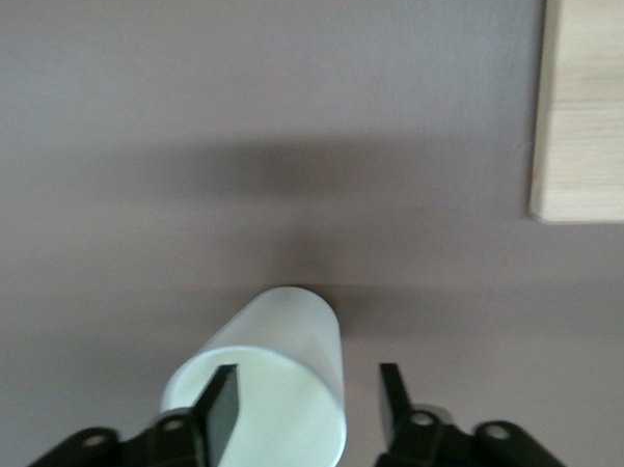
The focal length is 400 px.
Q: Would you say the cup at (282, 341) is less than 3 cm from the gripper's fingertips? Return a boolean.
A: true
